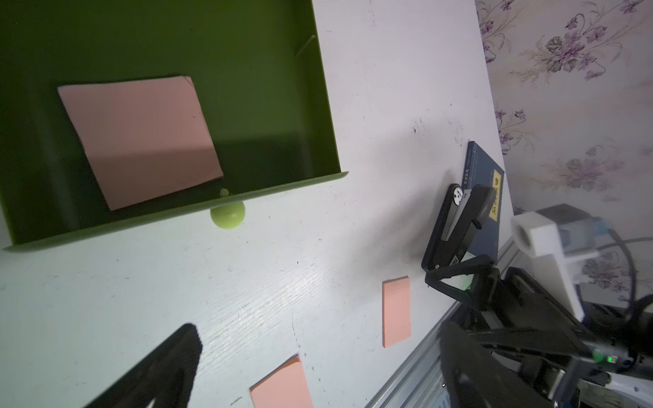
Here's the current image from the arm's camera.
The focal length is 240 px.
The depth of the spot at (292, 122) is 237 millimetres.
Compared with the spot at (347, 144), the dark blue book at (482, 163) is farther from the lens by 163 millimetres.
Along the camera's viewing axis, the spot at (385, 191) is 317 millimetres out.
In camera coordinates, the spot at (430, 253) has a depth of 356 millimetres.
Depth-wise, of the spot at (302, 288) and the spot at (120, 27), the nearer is the spot at (120, 27).
